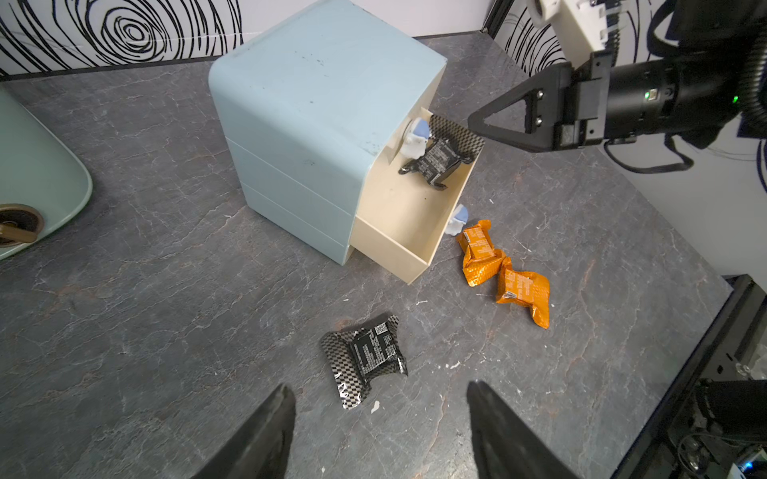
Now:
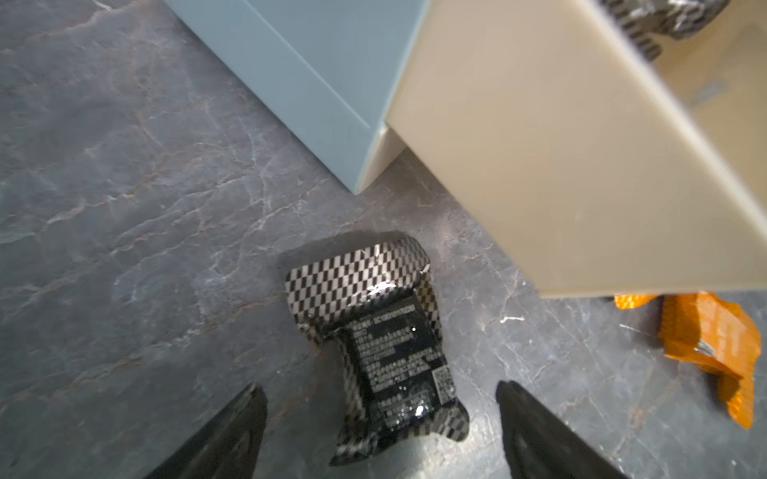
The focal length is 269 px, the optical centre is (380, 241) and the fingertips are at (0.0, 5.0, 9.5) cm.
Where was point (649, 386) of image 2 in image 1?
[495, 319]
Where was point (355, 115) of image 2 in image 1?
[337, 242]
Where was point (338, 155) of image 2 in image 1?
[332, 252]
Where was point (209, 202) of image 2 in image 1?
[286, 283]
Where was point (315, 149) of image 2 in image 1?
[322, 251]
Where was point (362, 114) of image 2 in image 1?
[340, 242]
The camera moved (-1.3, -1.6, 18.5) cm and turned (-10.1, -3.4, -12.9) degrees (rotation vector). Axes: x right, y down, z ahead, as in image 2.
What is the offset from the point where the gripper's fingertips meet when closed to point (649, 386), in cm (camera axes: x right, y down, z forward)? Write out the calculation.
Match in image 1: (495, 319)
Lens distortion: small
Without the rotation = (495, 319) rotated by (10.1, 3.4, 12.9) degrees = (494, 296)
Disparity in x = 494 - 649 = -155 px
Pixels from centre = 494 - 380 = 114 px
Depth = (focal length * move right - pixels from centre * move ahead) / disparity = (269 * (-1.3) - 114 * 18.5) / (-155) = (-349.7 - 2109) / (-155) = -2458.7 / (-155) = 15.9 cm
Right of the camera ≈ 16.0 cm
Down from the camera ≈ 8.0 cm
From the fingertips = (right, down, depth) - fingertips = (16.0, 8.0, 15.9) - (0.0, 5.0, 9.5) = (16.0, 3.0, 6.4) cm
Between the fingers? no
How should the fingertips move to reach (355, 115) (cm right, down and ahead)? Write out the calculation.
Match in image 1: (337, 242)
Lens distortion: small, but non-square pixels can throw off triangulation
Depth by eye ≈ 8.4 cm
Right of the camera ≈ -0.8 cm
Down from the camera ≈ -3.7 cm
From the fingertips = (right, down, depth) - fingertips = (-0.8, -3.7, 8.4) - (0.0, 5.0, 9.5) = (-0.8, -8.7, -1.1) cm
Between the fingers? no
